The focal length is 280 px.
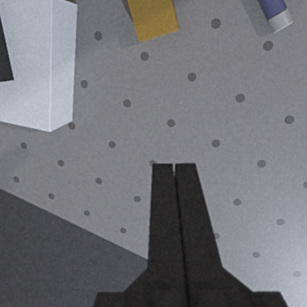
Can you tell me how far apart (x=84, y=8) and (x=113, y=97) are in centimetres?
9.3

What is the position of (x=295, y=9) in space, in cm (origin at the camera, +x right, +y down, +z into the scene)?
(12.6, -12.7, 25.2)

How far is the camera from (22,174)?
371 millimetres

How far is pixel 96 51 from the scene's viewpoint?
0.297 metres

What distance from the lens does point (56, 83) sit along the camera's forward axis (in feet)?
0.907

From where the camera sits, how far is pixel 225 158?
1.019ft

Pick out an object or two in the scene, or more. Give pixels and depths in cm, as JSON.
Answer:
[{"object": "box", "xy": [29, 53], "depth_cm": 25.9}, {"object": "block", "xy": [152, 5], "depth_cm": 25.0}]

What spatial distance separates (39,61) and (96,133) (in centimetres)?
10.2

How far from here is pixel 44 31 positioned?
0.820 feet

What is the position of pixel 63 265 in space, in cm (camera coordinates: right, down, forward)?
(-44.1, 55.3, 137.2)

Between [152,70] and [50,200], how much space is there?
0.222 meters

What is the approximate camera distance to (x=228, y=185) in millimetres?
321

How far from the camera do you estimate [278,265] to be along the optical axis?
1.127 feet

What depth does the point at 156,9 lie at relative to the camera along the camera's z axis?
0.251 metres
